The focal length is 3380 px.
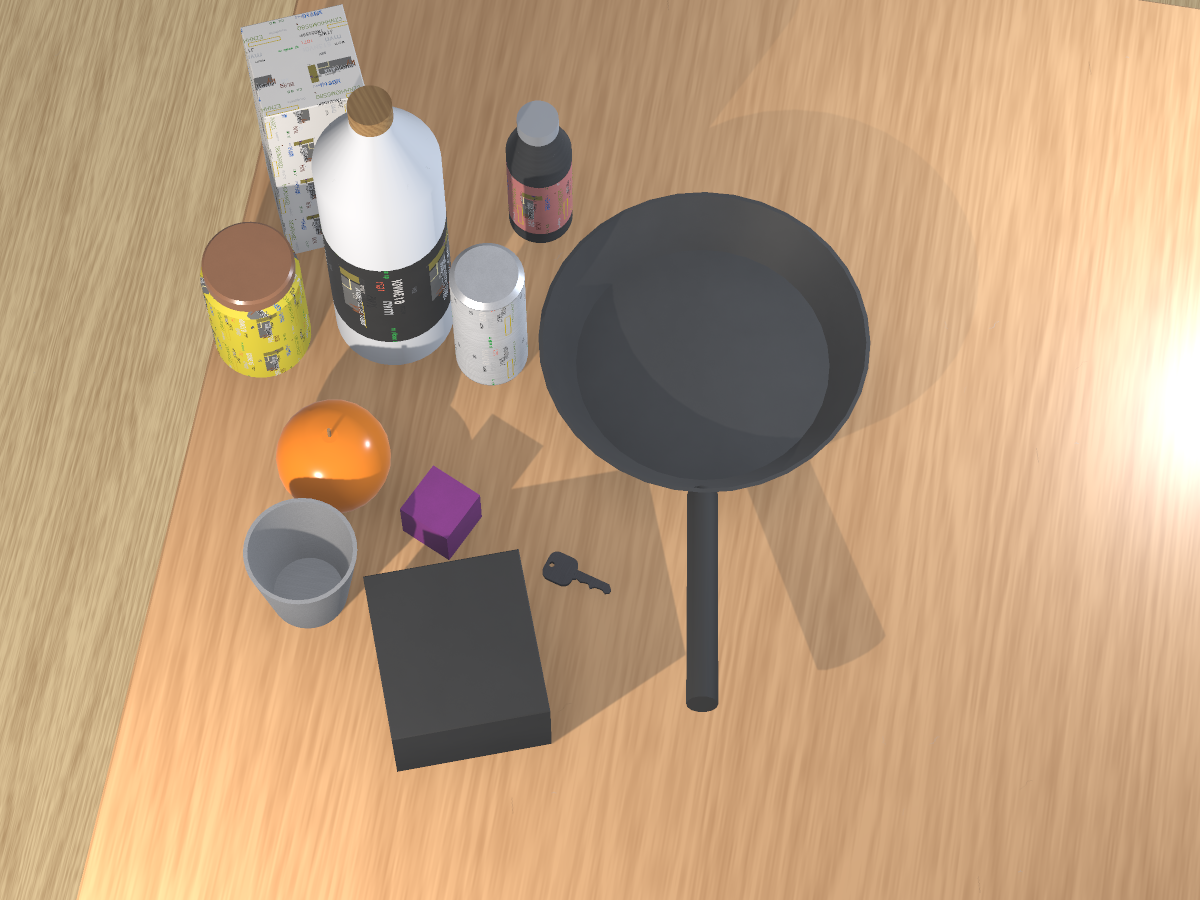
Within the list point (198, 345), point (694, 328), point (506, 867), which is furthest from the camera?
point (198, 345)

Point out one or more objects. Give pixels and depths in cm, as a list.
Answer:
- key (569, 572): 241.4 cm
- box (299, 105): 232.8 cm

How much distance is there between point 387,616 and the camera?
7.641ft

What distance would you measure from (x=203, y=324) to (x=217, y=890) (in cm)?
95.2

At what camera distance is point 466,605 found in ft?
7.651

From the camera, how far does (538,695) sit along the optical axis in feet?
7.566

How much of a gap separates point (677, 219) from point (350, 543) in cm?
36.2

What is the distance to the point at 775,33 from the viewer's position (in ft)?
8.510

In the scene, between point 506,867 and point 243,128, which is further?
point 243,128

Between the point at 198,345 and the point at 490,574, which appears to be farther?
the point at 198,345

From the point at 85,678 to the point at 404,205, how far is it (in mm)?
912

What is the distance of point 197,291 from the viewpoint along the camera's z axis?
125.41 inches

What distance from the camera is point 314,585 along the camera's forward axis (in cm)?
240.9

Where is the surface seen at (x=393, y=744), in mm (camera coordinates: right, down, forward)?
(-141, 201, 2303)

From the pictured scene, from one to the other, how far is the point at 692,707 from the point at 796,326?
331 millimetres

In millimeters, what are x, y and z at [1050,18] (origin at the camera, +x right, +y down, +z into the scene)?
(347, -332, 2599)

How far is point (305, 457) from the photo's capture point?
7.797 feet

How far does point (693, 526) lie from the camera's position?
7.810ft
